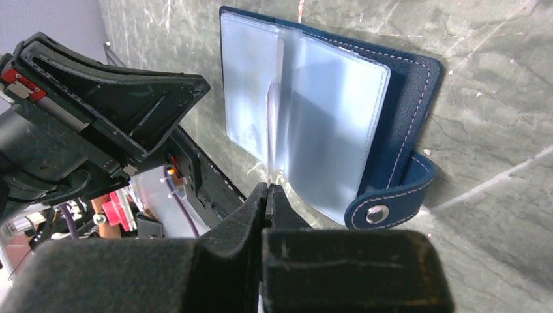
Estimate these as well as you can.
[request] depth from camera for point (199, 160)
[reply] 0.353 m.
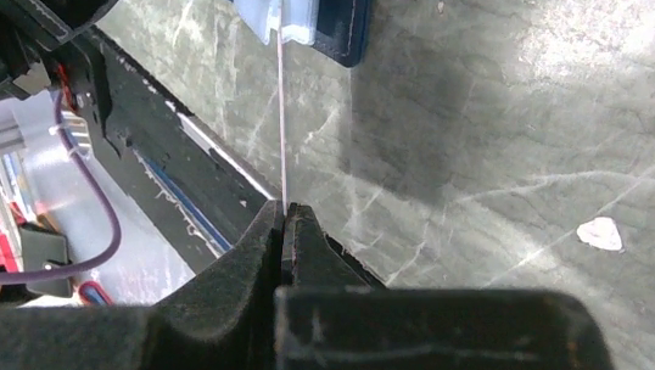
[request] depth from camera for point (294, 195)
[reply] 0.230 m.
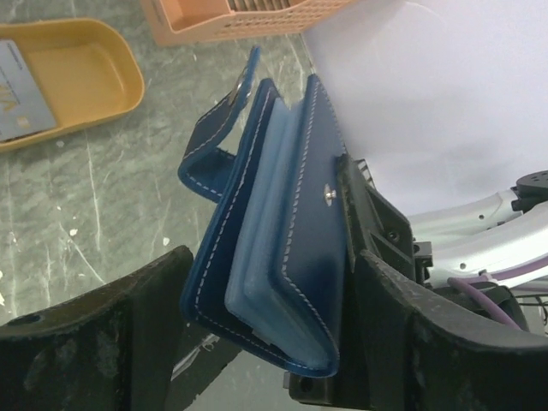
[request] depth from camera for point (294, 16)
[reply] 0.584 m.
